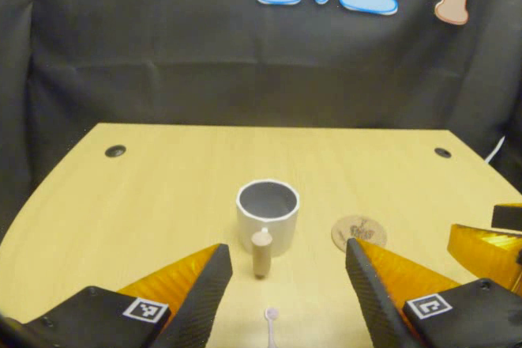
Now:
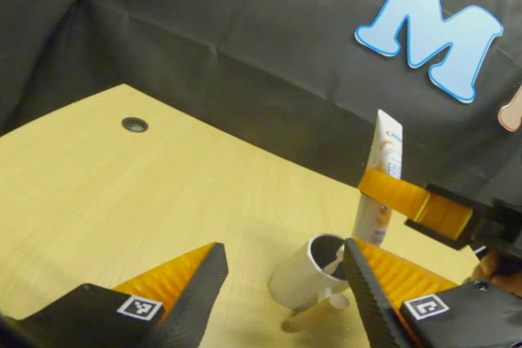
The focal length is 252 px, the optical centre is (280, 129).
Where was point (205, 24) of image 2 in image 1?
[133, 45]
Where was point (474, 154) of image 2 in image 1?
[437, 60]
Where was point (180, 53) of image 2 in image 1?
[126, 77]
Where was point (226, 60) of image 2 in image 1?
[163, 67]
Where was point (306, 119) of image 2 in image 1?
[253, 87]
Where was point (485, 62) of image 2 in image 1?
out of view
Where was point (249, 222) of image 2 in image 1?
[222, 187]
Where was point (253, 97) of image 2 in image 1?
[199, 87]
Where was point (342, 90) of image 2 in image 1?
[271, 49]
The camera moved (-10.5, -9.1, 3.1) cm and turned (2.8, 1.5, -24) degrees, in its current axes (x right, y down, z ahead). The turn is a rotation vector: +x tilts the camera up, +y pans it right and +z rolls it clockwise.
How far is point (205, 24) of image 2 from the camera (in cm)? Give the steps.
Match in image 1: (133, 45)
Lens distortion: too large to triangulate
Estimated depth ≈ 59.9 cm
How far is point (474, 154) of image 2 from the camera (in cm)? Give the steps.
Match in image 1: (437, 60)
Lens distortion: too large to triangulate
Estimated depth ≈ 66.4 cm
